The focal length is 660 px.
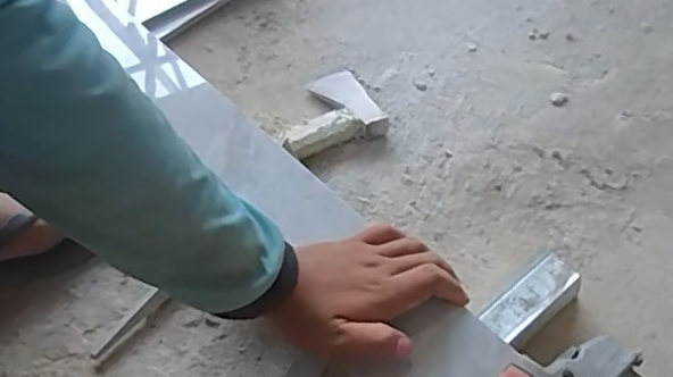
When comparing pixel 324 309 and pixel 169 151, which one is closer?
pixel 169 151

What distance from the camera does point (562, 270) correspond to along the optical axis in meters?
0.534

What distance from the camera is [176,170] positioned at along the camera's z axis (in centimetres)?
40.0

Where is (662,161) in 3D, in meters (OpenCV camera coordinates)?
(0.309, -0.025, 0.629)

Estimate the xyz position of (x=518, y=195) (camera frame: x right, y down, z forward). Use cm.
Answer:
(17.0, 0.7, 61.8)

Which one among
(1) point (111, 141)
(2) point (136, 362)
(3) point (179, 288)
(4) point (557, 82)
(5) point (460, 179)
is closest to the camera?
(1) point (111, 141)

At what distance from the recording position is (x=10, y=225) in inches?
22.49

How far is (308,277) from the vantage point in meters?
0.486

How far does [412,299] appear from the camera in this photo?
1.548 ft

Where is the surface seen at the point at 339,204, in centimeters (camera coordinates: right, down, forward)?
(0.2, 1.4, 56.6)

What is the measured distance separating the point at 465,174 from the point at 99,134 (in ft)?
1.225

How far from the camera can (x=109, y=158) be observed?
0.366 meters

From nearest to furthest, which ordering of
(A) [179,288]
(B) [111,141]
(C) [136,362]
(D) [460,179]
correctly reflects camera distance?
(B) [111,141] → (A) [179,288] → (C) [136,362] → (D) [460,179]

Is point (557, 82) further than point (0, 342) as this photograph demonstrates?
Yes

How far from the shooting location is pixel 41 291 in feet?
1.960

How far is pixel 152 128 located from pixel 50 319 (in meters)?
0.278

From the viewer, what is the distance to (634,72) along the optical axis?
27.51 inches

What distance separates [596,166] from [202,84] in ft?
1.273

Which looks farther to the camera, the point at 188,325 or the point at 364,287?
the point at 188,325

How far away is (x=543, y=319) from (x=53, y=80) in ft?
1.286

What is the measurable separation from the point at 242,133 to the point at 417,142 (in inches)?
6.86

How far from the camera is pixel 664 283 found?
22.18 inches

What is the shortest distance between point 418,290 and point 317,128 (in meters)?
0.240
